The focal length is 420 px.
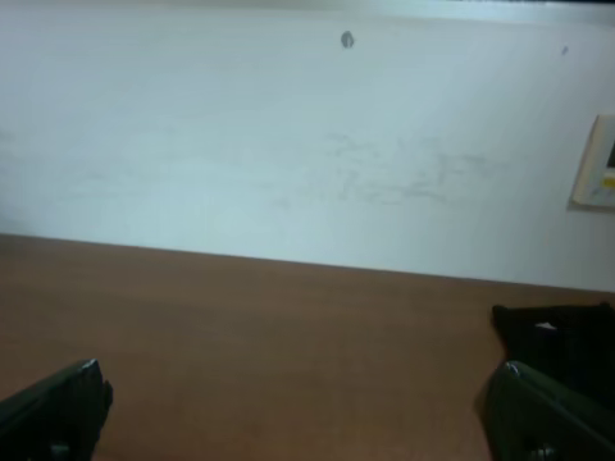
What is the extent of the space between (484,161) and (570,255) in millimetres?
207

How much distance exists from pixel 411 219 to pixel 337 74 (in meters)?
0.24

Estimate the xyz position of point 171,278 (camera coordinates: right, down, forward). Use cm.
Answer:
(-20.2, 7.1, 61.0)

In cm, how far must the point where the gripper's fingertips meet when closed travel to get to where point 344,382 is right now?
36.9

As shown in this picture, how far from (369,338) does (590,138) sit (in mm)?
407

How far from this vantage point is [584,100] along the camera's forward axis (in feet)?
1.82

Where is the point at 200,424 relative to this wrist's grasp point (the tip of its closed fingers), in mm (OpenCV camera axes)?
(-96, 143, 283)

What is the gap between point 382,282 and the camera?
64.2 centimetres

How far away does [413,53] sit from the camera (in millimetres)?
550

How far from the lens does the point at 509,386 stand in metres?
0.09

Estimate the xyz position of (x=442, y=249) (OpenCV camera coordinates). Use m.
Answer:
(0.211, 0.029, 0.655)

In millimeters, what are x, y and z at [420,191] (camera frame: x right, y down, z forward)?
(168, -58, 622)

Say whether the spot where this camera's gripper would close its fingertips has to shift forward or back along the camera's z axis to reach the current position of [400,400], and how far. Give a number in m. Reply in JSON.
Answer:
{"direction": "forward", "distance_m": 0.327}

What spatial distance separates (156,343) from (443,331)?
1.160 feet

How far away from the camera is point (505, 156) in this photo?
592 millimetres

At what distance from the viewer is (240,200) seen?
65.1 cm

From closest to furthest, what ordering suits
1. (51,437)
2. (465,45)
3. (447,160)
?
(51,437) → (465,45) → (447,160)

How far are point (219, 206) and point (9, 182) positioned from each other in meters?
0.36

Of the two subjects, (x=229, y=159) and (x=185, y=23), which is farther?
(x=229, y=159)

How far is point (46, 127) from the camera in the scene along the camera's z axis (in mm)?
630

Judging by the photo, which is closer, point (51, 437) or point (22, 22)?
point (51, 437)

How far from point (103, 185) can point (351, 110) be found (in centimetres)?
41.0

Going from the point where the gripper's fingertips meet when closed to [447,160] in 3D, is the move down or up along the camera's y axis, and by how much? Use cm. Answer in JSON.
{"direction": "up", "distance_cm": 13.5}

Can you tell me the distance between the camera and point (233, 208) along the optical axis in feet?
2.15

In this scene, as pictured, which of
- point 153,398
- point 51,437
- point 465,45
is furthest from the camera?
point 465,45

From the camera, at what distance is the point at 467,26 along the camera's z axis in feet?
1.75

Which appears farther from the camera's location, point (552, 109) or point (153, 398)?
point (552, 109)
